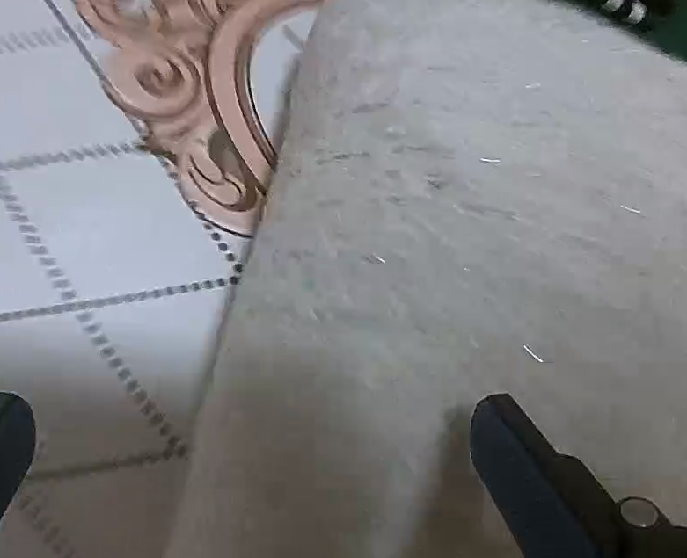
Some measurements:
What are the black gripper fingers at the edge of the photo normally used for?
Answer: They are used to grasp and hold objects.
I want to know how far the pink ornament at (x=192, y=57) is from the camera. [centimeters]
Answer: Roughly 19.3 centimeters from the viewpoint.
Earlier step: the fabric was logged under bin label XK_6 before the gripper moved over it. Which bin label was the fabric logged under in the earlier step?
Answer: The fabric was logged under bin label XK_6.
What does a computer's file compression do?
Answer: It reduces the amount of storage space a file takes up.
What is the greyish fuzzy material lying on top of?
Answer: It is lying on the white surface with the dotted-line pattern.
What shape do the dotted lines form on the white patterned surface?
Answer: Diamond-like, four-sided shapes
